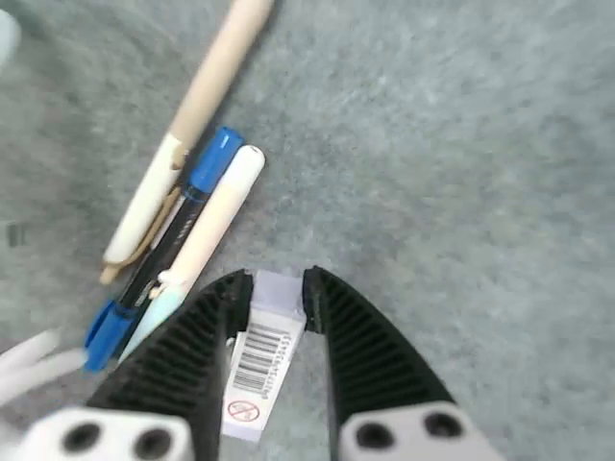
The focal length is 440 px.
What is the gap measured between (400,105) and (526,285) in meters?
0.097

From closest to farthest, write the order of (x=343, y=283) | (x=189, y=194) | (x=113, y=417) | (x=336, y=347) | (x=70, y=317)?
(x=113, y=417) → (x=336, y=347) → (x=343, y=283) → (x=189, y=194) → (x=70, y=317)

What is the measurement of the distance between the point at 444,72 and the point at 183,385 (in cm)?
13.2

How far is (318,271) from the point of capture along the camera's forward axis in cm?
13.5

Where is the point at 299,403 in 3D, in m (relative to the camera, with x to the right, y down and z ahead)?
(-0.002, 0.092, 0.226)

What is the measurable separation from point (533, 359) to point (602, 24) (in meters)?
0.144

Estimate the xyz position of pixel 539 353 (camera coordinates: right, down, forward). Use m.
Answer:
(0.110, 0.059, 0.204)

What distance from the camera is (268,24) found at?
0.151 metres

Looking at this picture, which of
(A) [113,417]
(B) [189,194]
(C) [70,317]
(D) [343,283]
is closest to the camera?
(A) [113,417]

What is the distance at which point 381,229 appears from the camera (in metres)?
0.181

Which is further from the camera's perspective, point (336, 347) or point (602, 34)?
point (602, 34)

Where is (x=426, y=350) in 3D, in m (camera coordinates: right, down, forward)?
(0.058, 0.058, 0.207)

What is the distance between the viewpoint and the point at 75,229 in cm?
18.7

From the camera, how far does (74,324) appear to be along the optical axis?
0.209m

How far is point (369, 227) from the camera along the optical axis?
7.13 inches

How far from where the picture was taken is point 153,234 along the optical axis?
0.182 metres

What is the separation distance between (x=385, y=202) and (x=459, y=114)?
0.042 m

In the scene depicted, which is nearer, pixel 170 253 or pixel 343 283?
pixel 343 283

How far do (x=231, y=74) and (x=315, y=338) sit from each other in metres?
0.124

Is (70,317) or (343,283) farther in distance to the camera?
(70,317)

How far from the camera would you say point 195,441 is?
2.98 inches

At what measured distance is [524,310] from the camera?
195mm
